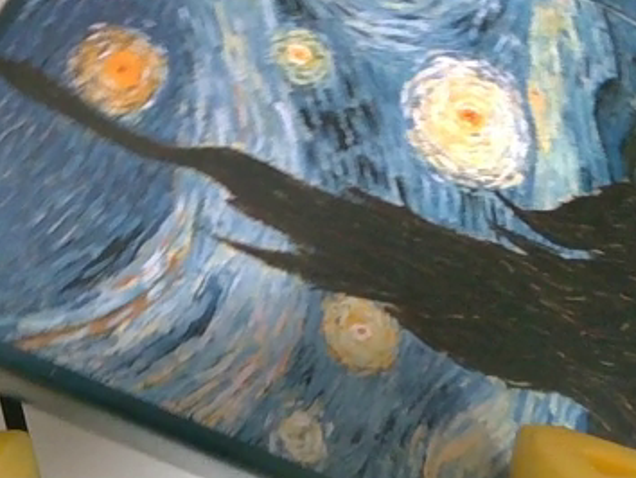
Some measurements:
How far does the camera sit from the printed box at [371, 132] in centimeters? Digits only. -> 10.7
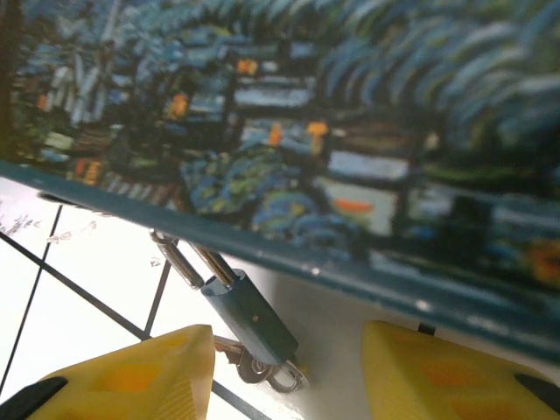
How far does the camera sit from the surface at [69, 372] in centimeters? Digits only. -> 6.7
